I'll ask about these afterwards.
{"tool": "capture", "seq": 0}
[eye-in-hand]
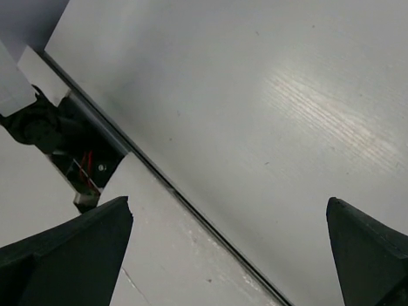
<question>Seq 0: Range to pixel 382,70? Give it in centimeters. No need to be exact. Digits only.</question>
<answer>36</answer>
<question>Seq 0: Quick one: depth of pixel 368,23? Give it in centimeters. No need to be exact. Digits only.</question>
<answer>38</answer>
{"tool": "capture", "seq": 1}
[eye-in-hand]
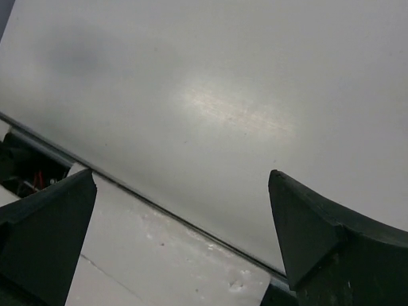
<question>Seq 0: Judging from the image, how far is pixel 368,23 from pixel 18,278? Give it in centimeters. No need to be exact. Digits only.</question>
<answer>42</answer>
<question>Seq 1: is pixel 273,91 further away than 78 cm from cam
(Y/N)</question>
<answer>N</answer>
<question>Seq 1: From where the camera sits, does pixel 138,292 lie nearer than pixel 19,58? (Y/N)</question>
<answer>Y</answer>
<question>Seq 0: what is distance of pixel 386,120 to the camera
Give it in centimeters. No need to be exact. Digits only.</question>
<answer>35</answer>
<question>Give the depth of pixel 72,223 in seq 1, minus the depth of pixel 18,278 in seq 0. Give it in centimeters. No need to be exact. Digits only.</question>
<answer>4</answer>
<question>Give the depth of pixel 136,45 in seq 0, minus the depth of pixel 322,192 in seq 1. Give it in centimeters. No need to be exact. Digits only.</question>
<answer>16</answer>
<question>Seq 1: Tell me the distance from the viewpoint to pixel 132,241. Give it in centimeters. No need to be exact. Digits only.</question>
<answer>53</answer>
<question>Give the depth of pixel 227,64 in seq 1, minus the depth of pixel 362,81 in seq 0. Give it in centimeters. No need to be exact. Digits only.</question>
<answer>12</answer>
